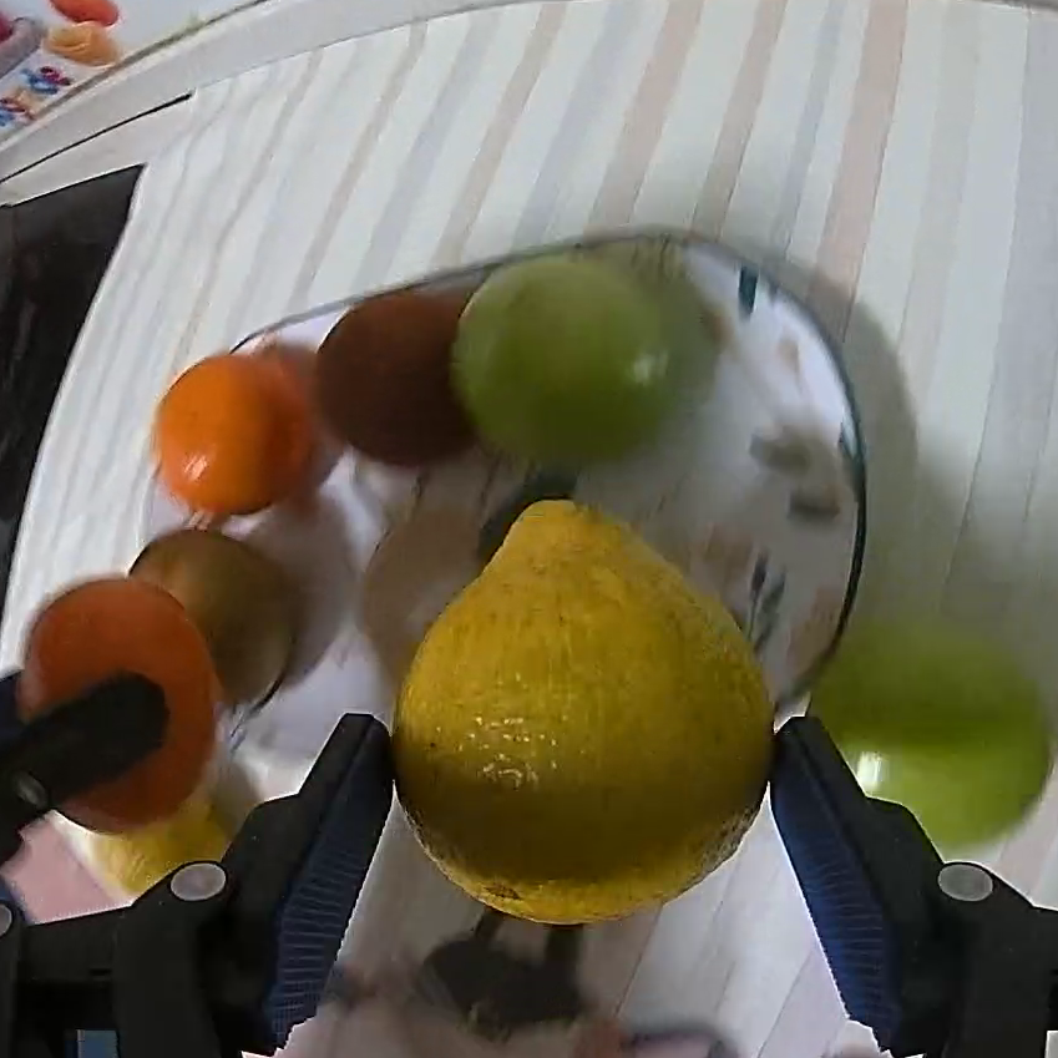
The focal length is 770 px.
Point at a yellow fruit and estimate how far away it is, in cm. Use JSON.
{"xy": [580, 710], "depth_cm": 9.5}
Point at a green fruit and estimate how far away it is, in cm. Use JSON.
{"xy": [932, 717], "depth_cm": 13.5}
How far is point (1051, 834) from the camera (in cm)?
15.6
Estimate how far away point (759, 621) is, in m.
0.188
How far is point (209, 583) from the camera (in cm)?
22.1
